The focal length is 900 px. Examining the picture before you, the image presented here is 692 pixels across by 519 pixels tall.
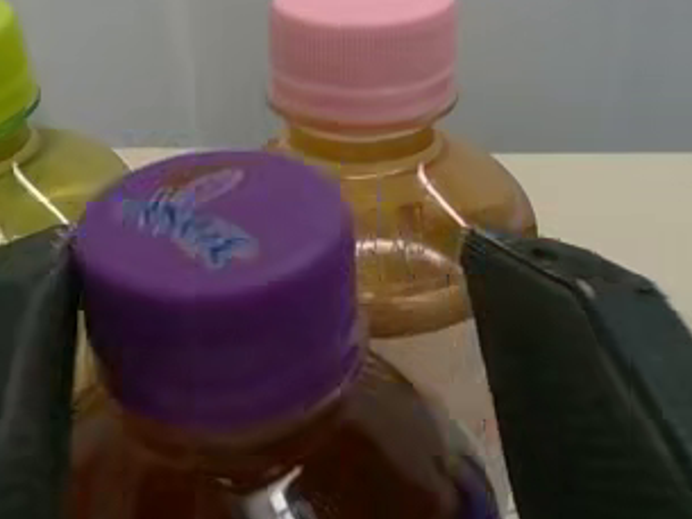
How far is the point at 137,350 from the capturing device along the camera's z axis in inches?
3.35

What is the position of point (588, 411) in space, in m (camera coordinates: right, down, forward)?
(0.019, 0.012, 0.078)

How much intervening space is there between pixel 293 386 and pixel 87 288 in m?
0.022

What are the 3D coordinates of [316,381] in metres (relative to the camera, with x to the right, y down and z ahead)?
(-0.003, 0.012, 0.091)

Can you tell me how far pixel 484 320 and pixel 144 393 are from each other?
1.45 inches

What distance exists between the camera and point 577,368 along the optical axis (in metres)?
0.080

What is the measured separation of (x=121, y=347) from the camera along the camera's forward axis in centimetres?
8.6

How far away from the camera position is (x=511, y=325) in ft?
0.305

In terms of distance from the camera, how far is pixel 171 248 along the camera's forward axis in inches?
3.36

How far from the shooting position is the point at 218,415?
87 mm

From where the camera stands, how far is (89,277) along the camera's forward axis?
8.5cm

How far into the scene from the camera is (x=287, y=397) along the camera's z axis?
8.9 centimetres

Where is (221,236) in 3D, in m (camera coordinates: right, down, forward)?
(-0.012, -0.002, 0.087)

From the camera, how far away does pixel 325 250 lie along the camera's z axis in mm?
86
